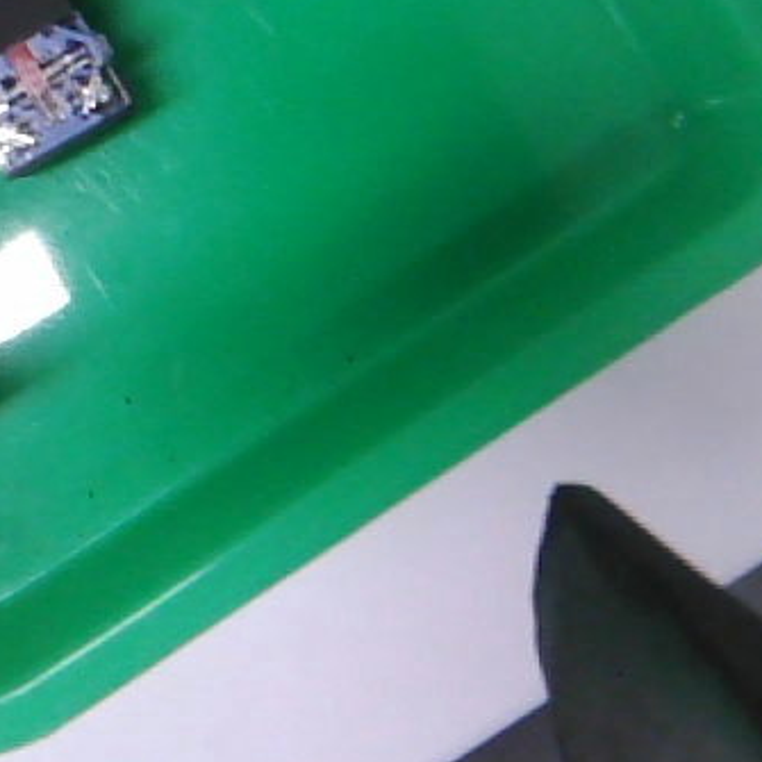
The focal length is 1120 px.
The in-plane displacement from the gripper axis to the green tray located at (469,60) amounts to 5 centimetres right and 2 centimetres up.
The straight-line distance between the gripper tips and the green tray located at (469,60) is 19 centimetres.
